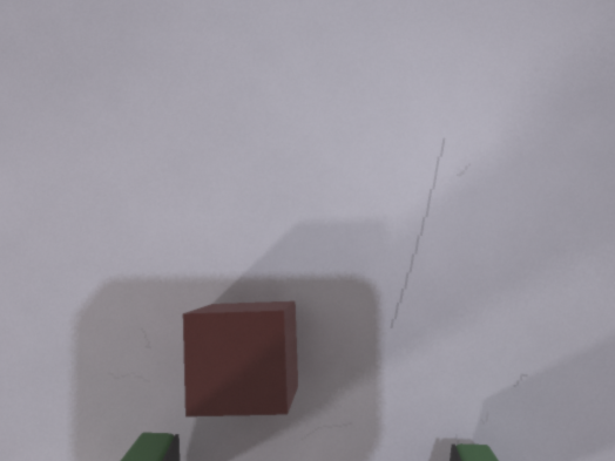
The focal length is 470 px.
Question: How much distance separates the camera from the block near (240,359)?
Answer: 88mm

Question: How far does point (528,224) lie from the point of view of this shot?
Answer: 103mm

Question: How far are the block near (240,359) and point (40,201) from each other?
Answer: 64mm

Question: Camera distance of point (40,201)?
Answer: 113mm

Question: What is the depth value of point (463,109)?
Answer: 106mm

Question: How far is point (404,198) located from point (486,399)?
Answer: 48mm

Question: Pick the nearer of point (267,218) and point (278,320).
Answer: point (278,320)

